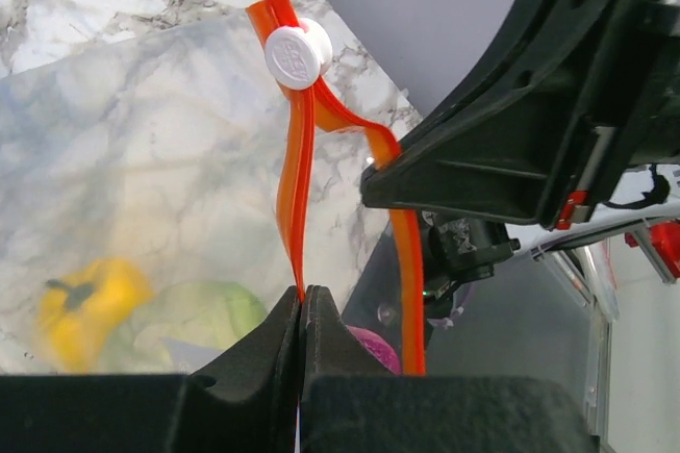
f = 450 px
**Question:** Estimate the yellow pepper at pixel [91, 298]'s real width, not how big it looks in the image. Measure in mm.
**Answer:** 57 millimetres.

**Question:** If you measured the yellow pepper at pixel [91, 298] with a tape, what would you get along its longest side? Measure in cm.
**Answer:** 8.4 centimetres.

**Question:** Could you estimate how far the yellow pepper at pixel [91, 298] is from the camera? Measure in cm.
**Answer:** 34.6 centimetres.

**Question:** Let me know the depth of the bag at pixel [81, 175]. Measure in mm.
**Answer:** 368 millimetres.

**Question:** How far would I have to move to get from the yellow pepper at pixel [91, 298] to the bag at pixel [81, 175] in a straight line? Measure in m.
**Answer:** 0.102 metres.

